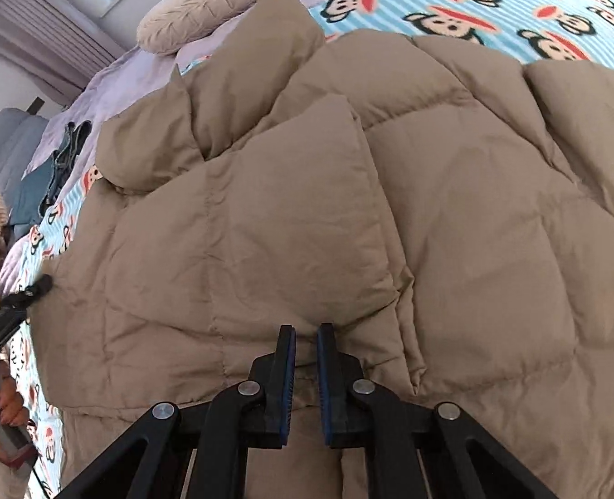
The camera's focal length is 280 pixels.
camera to the spot at pixel [404, 128] distance pls
Tell me briefly. It's roughly 115 millimetres from the lens.
i need the depth for the spot at pixel [281, 129]
Tell me briefly. Looks like 133 millimetres.
the spot at pixel [222, 309] or the spot at pixel [124, 65] nearer to camera
Tell me briefly. The spot at pixel [222, 309] is in front.
What's the camera's distance to the spot at pixel [151, 305]? Tell me briefly. I'd estimate 140 millimetres.
Report the point-to-point distance between the spot at pixel [281, 129] and the spot at pixel [222, 309]. Tell me briefly. That's roughly 94 millimetres.
How far does the camera sit from the spot at pixel [455, 134]? Tell me briefly. 103 millimetres, roughly.
